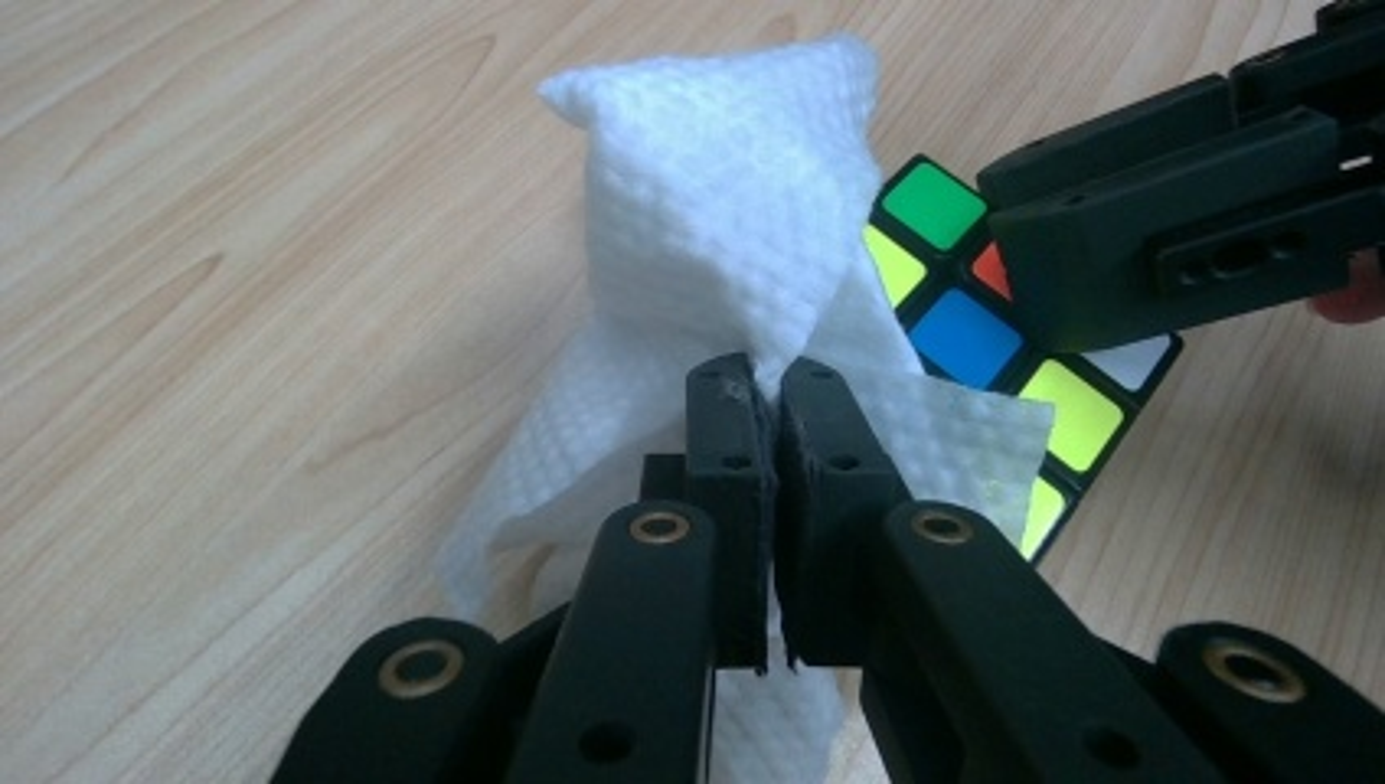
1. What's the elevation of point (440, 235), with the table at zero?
0.0 inches
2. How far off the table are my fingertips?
1.8 inches
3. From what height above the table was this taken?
5.9 inches
